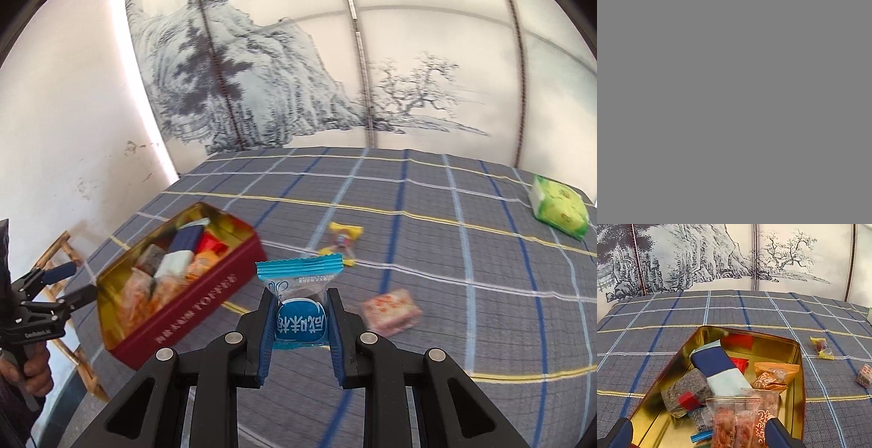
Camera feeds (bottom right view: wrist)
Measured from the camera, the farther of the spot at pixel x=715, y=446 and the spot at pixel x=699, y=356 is the spot at pixel x=699, y=356.
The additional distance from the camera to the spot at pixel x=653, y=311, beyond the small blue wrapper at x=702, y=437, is 34 centimeters.
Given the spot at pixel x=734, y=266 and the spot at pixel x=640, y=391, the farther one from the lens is the spot at pixel x=734, y=266.
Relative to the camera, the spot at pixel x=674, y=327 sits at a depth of 42 centimeters.
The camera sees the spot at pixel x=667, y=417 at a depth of 21 centimeters.
